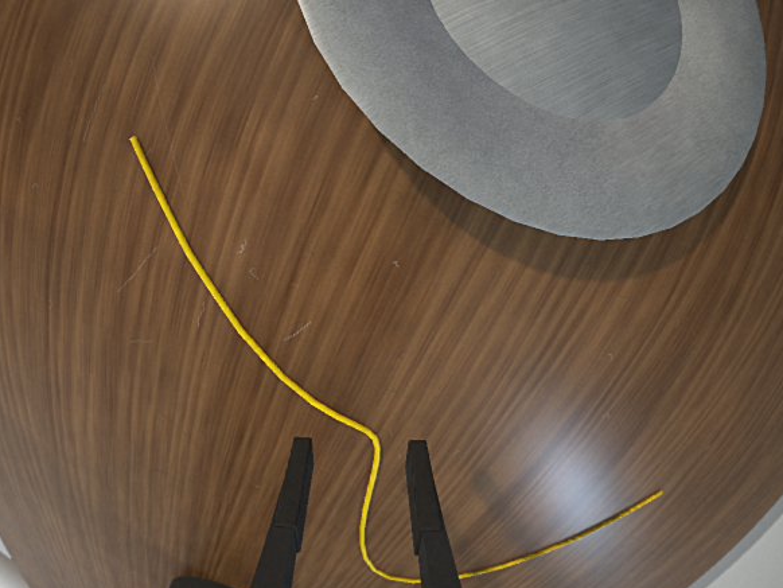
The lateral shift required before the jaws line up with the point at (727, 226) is 190 mm right.
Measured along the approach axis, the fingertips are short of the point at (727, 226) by 52 mm.
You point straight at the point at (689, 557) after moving 355 mm right and 252 mm down.
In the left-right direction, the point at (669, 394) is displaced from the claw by 180 mm right.
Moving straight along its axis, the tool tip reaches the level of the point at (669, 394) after 53 mm.
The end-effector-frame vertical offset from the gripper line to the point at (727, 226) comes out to 79 mm up.
